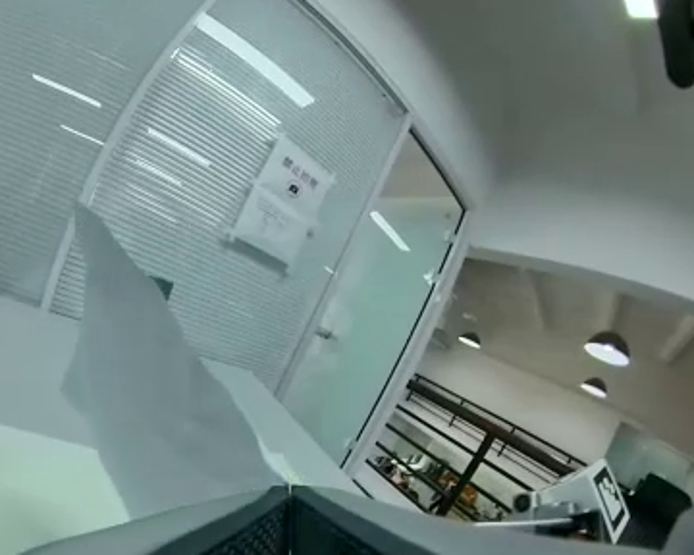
<question>which one is more distant the surface at [509, 396] or the surface at [31, 386]</question>
<answer>The farther one is the surface at [509, 396].</answer>
<question>which one is more distant the surface at [290, 309] or the surface at [382, 245]</question>
<answer>The farther one is the surface at [382, 245].</answer>
<question>which one is more distant the surface at [33, 234] or the surface at [292, 149]</question>
<answer>The farther one is the surface at [292, 149].</answer>
